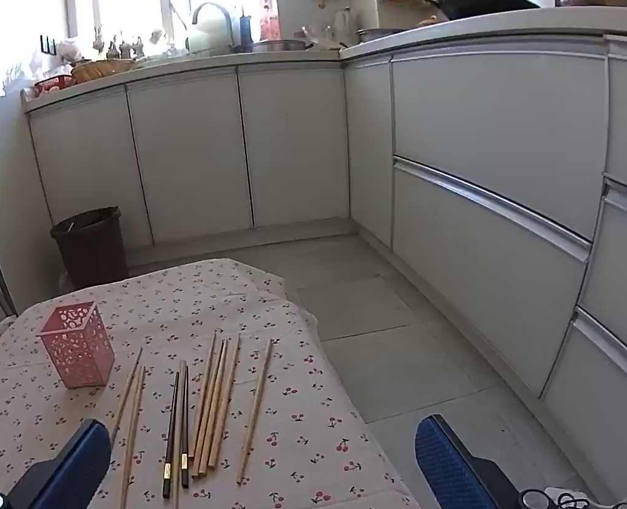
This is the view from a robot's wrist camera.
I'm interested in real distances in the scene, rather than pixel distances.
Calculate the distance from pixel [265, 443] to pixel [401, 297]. 0.865m
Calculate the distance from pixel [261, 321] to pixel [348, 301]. 0.592m
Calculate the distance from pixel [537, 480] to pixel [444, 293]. 0.548m
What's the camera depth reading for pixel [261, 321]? 0.589m
